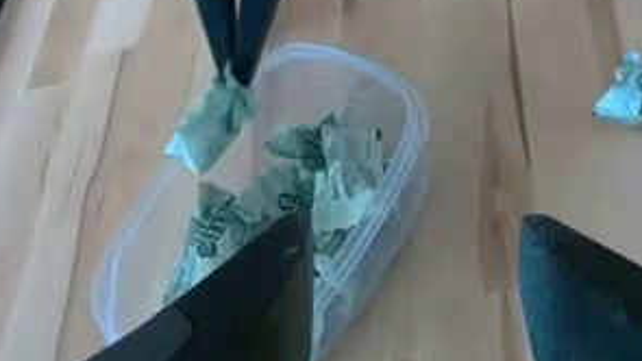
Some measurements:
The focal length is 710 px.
[request] Checking: how far is pixel 72,331 from pixel 264,120 (mm)? Just the number.
[reply] 134
[request] distance camera pixel 247,75
Answer in mm. Just the number.
[reply] 249
[request] How far is pixel 486,255 from where the picture was taken (mm)? Just the number.
[reply] 270
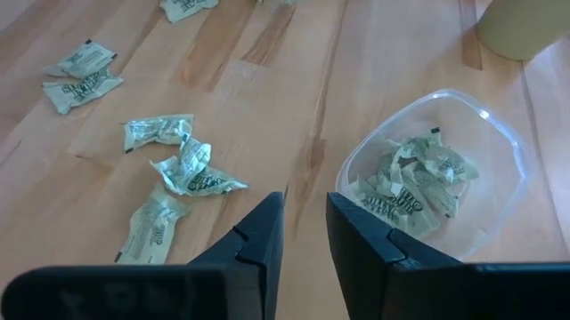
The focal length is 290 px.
[request] Checking: how far is pixel 243,184 from pixel 244,29 (mm)? Just the number.
[reply] 180
[request] distance camera pixel 77,132
Answer in mm. Just the number.
[reply] 231
[request] How far is pixel 94,220 from where the picture was taken (mm)? Just the number.
[reply] 202
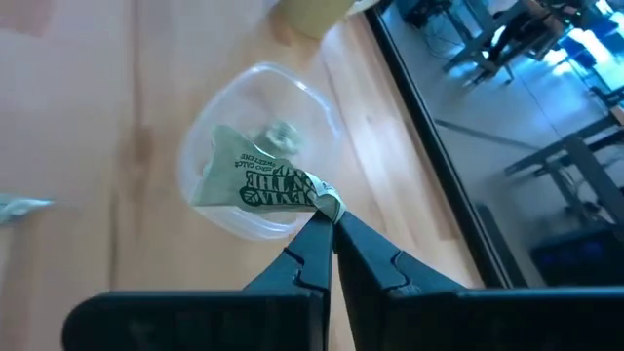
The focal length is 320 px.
[request] Checking: how far is pixel 614,191 from pixel 574,192 (mm)? Just the number.
[reply] 411
[request] distance camera pixel 574,192
Answer in mm. Just the number.
[reply] 2500
[request] How far is pixel 138,95 from where the picture was taken (mm)? Just the number.
[reply] 239
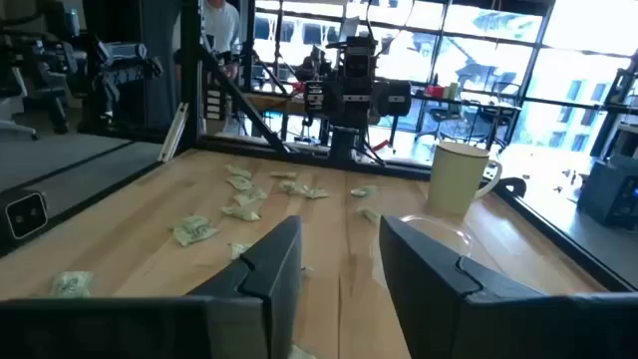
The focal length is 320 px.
[request] Checking: how far is pixel 382,298 from pixel 367,242 (mm)? Just the number.
[reply] 117
[request] distance camera pixel 532,176
Answer in mm. Just the number.
[reply] 3640
[request] How far is pixel 367,242 from where the picture was taken (mm)? Just the number.
[reply] 468
